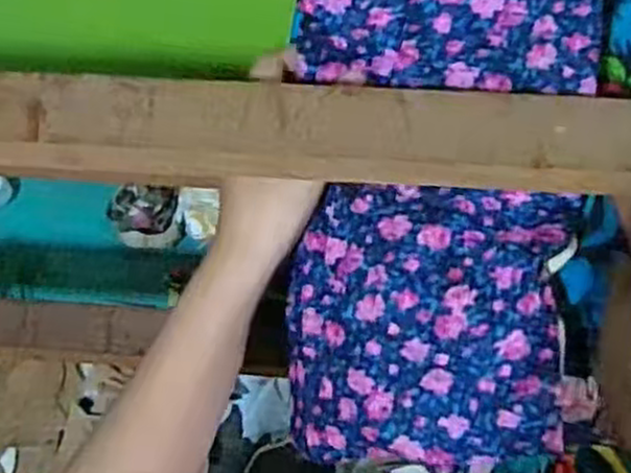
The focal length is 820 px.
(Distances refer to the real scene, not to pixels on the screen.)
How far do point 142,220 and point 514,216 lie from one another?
0.54 meters

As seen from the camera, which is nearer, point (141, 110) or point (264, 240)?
point (141, 110)

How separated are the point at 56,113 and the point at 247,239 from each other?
0.10 m

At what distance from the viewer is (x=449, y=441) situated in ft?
1.18

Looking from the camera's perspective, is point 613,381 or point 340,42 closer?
point 613,381

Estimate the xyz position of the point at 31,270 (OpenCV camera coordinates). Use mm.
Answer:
(-301, 37, 870)

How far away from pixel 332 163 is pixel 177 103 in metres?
0.07

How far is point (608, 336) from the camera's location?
1.194ft

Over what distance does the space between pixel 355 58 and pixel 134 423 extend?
0.698 feet

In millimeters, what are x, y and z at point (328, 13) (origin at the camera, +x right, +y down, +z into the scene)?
(7, -114, 420)

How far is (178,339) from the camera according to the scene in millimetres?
393

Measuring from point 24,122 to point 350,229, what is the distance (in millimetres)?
157

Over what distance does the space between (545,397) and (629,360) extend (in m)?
0.04

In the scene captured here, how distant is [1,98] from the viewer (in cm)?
36.5

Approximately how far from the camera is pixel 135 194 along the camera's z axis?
0.85m

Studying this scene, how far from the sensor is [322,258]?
40.5 centimetres

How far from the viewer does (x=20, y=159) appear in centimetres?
35.5

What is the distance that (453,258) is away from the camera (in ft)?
1.24

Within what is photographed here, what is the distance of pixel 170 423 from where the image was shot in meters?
0.39

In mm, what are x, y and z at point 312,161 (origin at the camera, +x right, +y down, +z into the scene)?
(-1, -33, 355)

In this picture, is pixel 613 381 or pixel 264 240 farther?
pixel 264 240
